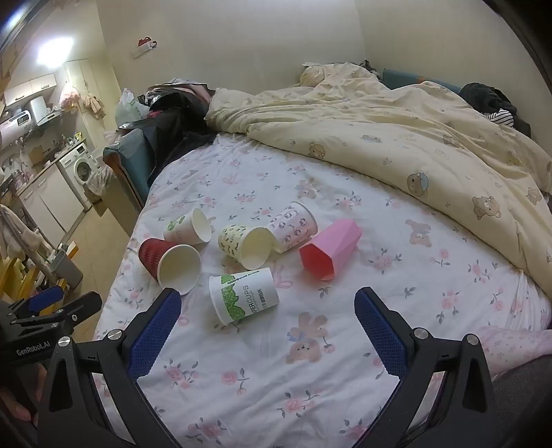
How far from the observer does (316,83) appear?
1043 mm

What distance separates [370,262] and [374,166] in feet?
0.748

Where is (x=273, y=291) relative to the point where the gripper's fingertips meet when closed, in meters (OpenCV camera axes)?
(0.007, 0.041, 0.129)

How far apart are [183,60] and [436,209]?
5.801 feet

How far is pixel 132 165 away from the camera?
0.548 meters

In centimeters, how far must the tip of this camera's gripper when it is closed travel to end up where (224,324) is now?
16.8

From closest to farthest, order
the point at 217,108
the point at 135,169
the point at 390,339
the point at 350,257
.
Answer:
1. the point at 390,339
2. the point at 350,257
3. the point at 135,169
4. the point at 217,108

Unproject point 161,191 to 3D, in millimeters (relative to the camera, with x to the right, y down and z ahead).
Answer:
(-319, -115, 580)

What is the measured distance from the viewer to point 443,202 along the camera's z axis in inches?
11.53

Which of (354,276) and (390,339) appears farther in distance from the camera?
(354,276)

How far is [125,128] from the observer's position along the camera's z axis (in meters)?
0.690

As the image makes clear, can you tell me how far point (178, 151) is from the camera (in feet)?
2.779

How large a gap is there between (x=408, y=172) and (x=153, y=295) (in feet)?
1.779

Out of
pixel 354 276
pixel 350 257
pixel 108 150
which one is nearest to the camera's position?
pixel 354 276

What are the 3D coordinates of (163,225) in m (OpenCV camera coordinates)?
(-0.254, -0.008, 0.474)

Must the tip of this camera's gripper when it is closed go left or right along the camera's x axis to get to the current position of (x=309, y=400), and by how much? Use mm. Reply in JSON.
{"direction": "right", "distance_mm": 45}

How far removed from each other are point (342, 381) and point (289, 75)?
1728 mm

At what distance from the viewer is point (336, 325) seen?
24.6cm

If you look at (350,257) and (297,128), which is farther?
(297,128)

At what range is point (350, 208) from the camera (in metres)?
0.392

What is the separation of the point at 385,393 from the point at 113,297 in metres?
0.466

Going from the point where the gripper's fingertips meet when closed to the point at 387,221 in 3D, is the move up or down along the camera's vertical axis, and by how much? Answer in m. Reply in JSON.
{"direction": "up", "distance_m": 0.051}

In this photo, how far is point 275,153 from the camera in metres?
0.646

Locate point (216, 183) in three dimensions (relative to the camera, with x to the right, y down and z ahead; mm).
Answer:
(-141, -127, 569)

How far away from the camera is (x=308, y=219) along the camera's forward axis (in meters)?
0.333

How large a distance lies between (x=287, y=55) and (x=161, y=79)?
3.191 ft

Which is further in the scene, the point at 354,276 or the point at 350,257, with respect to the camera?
the point at 350,257
